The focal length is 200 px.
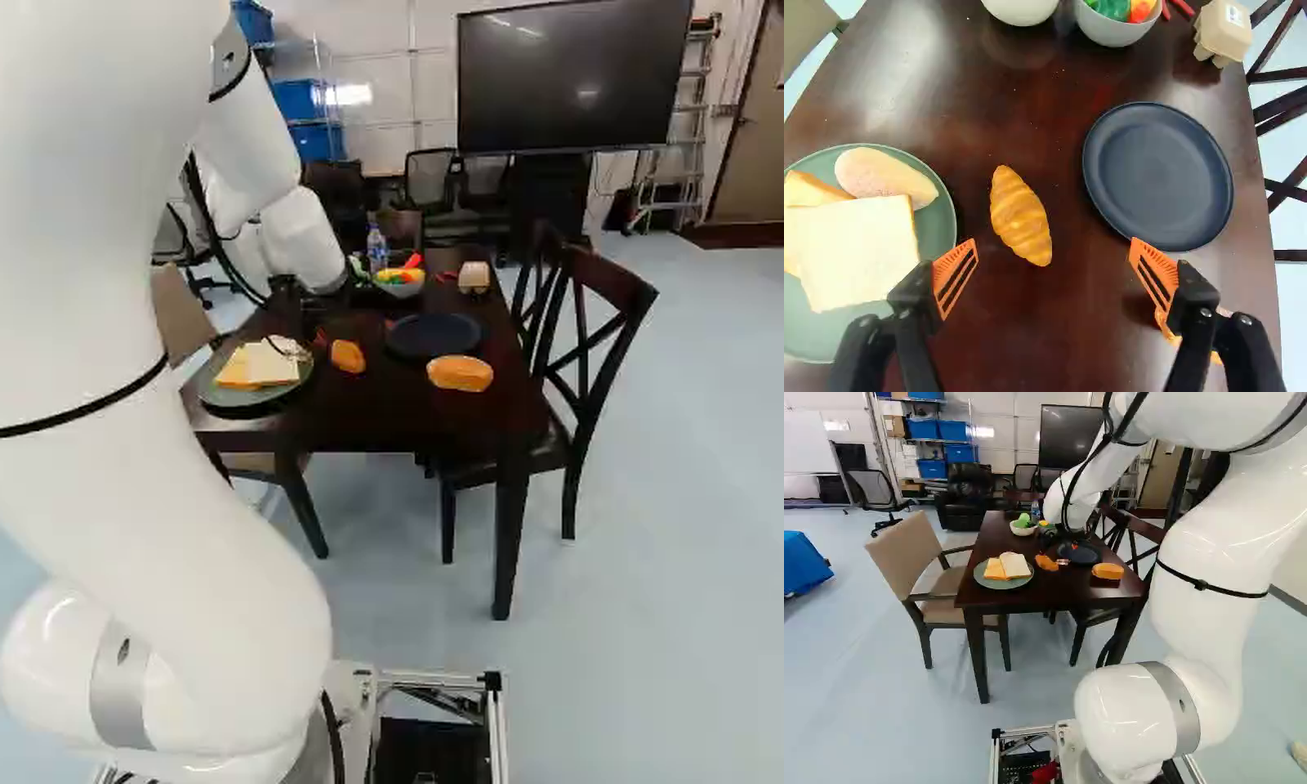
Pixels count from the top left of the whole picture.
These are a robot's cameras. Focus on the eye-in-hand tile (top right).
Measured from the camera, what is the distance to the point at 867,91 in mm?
295

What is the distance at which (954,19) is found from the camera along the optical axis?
0.353m

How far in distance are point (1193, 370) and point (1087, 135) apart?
0.291m

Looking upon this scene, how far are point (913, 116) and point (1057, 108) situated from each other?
0.742 feet

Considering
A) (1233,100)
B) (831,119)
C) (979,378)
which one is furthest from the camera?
(1233,100)

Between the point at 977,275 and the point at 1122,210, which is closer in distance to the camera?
the point at 977,275

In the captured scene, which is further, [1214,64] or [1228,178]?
[1214,64]

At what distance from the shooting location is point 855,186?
202 millimetres

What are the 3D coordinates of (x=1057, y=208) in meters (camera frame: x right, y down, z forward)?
(0.008, 0.007, 0.288)

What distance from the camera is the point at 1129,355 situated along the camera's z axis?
0.249 metres

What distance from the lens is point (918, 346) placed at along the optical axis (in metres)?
0.088

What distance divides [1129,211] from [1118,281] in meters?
0.103

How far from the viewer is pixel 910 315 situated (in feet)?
0.334

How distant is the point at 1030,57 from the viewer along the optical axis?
0.353 m

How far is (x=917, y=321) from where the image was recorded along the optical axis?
0.101 metres

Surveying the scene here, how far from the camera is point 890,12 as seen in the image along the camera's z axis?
1.112 feet

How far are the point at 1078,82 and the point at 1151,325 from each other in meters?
0.409

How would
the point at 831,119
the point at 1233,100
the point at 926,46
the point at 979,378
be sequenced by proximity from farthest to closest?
the point at 1233,100, the point at 926,46, the point at 831,119, the point at 979,378

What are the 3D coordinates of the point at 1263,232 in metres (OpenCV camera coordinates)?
(0.361, 0.049, 0.324)

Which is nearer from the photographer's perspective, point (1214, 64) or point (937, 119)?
point (937, 119)

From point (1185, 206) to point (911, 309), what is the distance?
0.361m

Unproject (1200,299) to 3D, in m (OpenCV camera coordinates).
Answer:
(0.080, 0.052, 0.104)

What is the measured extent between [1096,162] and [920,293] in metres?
0.273
